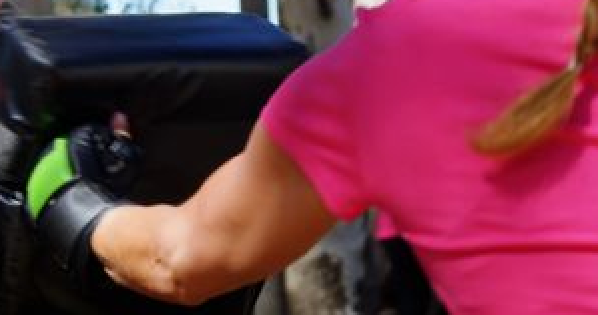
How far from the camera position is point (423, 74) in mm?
1666

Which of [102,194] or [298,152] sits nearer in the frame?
[298,152]

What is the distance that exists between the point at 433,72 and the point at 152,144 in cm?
85

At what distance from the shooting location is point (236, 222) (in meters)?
1.83

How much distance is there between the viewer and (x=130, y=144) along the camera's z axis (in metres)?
2.30

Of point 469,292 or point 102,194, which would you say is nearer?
point 469,292

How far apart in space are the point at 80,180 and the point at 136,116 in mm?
291

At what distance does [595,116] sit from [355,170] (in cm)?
24

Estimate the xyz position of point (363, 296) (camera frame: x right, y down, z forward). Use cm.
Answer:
(38, 82, 1028)

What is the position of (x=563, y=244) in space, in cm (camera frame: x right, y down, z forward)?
(25, 8, 165)

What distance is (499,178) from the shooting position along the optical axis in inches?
65.5

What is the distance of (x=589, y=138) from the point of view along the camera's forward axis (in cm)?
165

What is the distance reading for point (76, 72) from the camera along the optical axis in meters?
2.32

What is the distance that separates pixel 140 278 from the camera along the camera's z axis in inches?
78.9

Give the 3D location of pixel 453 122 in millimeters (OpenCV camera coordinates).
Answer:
(148, -33, 1663)

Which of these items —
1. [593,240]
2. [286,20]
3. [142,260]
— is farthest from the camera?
[286,20]

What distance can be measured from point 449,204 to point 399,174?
0.06m

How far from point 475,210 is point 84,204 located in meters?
0.61

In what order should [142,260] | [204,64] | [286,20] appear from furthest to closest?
[286,20], [204,64], [142,260]

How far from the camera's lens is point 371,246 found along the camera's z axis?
34.0 feet

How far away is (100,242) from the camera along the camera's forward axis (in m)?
2.05

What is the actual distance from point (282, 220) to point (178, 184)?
723mm
